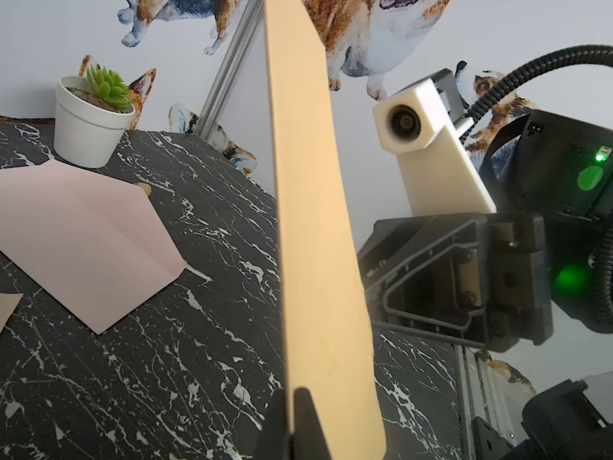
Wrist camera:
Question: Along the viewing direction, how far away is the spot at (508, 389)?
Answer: Around 63.6 cm

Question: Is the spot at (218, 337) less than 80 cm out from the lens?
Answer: Yes

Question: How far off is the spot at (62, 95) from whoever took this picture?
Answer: Around 38.2 cm

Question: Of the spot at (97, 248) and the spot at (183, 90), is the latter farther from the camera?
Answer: Yes

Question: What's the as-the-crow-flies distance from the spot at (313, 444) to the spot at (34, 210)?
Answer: Around 38.9 cm

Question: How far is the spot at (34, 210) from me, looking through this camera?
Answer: Around 33.1 cm

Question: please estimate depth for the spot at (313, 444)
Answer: Around 7.3 cm

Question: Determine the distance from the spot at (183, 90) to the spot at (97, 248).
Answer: Around 44.4 cm

